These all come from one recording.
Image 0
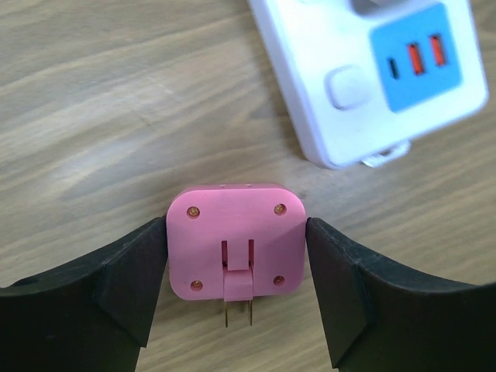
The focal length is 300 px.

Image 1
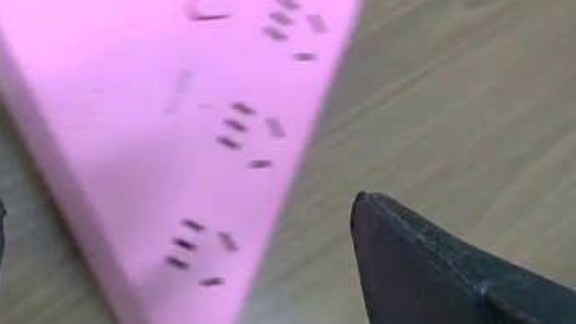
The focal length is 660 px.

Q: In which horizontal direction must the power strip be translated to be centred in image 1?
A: Right
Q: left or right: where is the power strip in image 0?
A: Right
